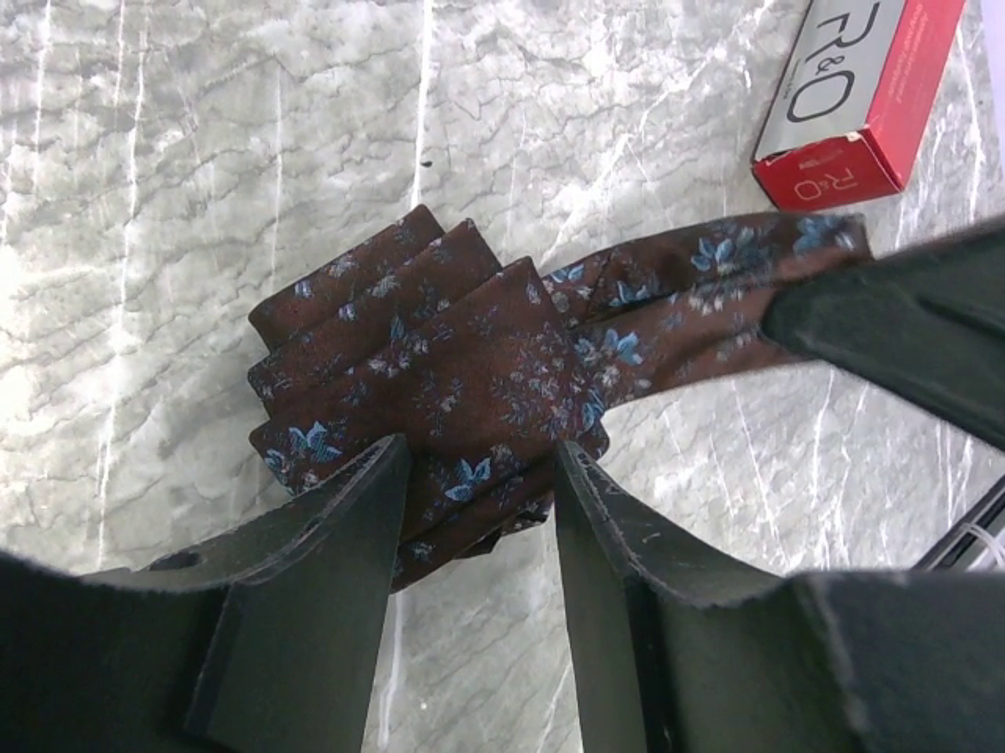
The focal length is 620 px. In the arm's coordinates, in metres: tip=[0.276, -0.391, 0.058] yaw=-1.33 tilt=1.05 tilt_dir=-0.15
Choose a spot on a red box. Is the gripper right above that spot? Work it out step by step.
Red box: pixel (842, 134)
Spot straight below the gripper: (472, 452)
Error right in the image ≈ 0.159 m
Error up in the image ≈ 0.120 m
Image right, in the arm's axes = (cos(yaw), sin(yaw)) = (cos(-1.33), sin(-1.33)) = (0.238, -0.971)
Image up, in the arm's axes = (-sin(yaw), cos(yaw)) = (0.971, 0.238)
Move = error right · image right + error up · image up = 0.159 · (0.238, -0.971) + 0.120 · (0.971, 0.238) = (0.154, -0.126) m
New position = tip + move = (0.276, -0.391) + (0.154, -0.126) = (0.430, -0.517) m
Distance to move = √(0.154² + (-0.126)²) = 0.199 m
Lined up (within 0.02 m)? 0.199 ≥ 0.02, so no
